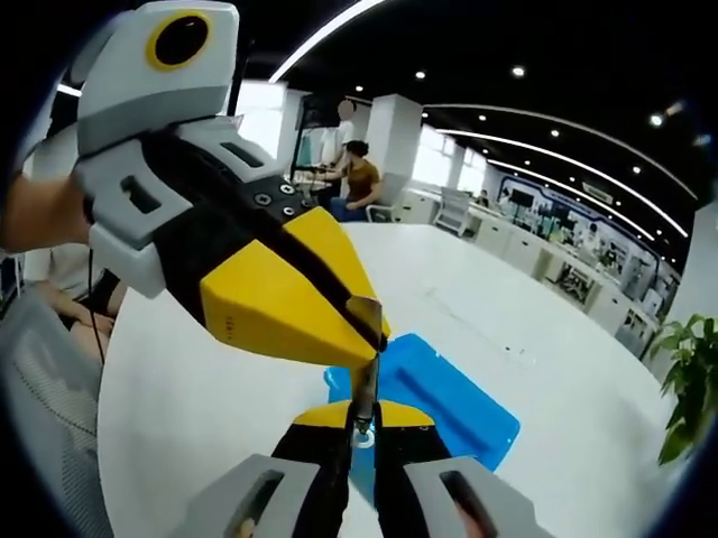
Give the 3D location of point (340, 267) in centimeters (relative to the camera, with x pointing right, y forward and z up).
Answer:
(-0.6, 6.9, 0.5)

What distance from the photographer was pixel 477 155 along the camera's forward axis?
5076 mm

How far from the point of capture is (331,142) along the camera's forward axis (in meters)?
2.070

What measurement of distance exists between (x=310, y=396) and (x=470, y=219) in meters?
2.881

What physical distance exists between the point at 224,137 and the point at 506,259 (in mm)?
2631

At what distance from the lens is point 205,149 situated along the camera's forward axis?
6.6cm

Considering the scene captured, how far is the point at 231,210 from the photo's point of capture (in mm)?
64

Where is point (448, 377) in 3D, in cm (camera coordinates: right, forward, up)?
(9.3, 23.2, -10.1)

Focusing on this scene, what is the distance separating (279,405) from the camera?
210 millimetres

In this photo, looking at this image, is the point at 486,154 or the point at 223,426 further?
the point at 486,154

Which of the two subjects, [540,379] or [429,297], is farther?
[429,297]

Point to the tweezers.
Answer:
[361, 391]

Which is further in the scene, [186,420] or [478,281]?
[478,281]

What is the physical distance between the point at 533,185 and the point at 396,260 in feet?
21.174

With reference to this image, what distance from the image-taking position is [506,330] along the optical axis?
40.4 cm

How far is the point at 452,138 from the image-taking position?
471.1 cm

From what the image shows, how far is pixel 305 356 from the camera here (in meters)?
0.061

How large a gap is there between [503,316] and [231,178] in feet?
1.747
